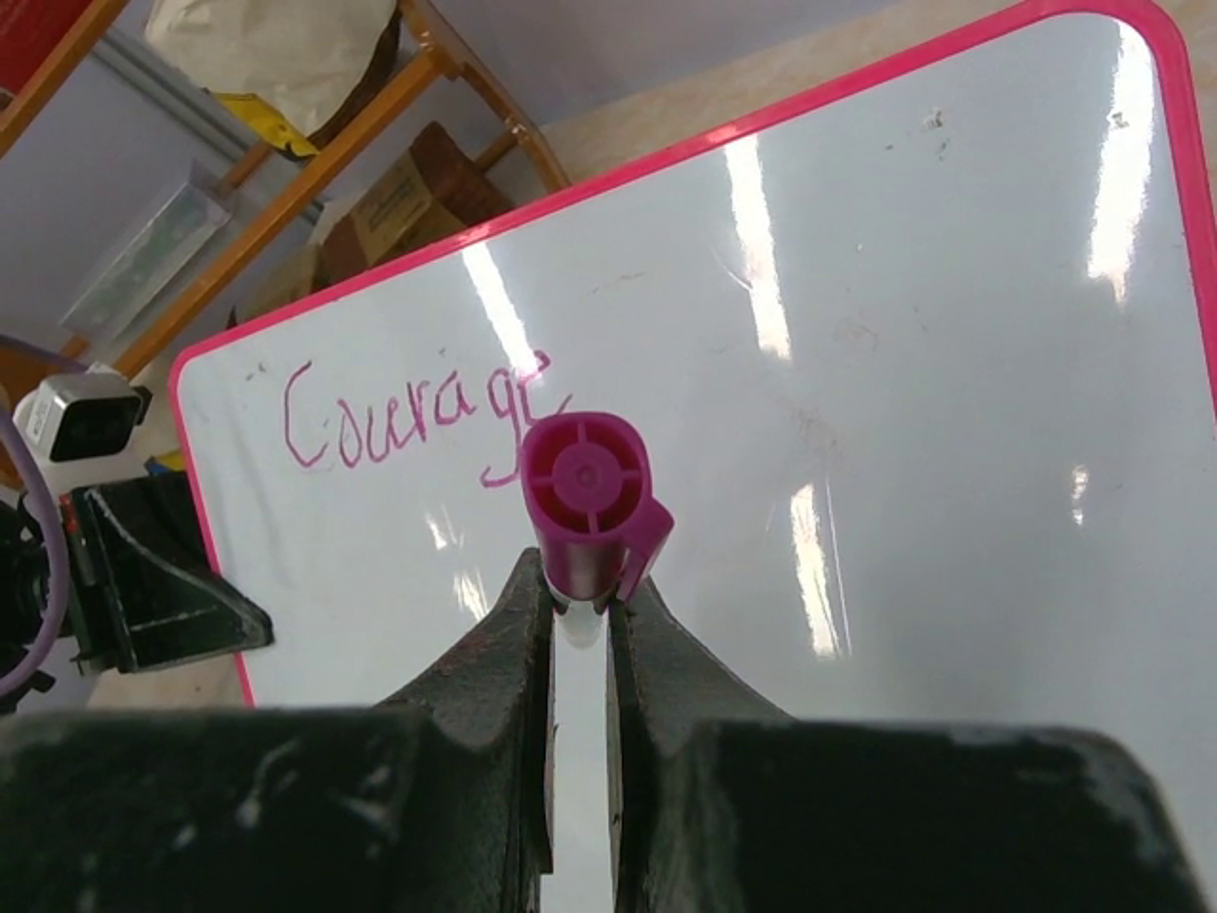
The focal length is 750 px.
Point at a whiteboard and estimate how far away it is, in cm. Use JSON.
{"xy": [888, 312], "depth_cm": 20.6}
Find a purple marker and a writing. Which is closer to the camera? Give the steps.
Purple marker: at (601, 527), depth ≈ 7.2 cm
Writing: at (362, 436), depth ≈ 31.7 cm
Compare the depths: 7.2 < 31.7
Closer: purple marker
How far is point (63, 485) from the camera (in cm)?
39.1
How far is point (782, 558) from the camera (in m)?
0.231
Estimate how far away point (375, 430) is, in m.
0.312
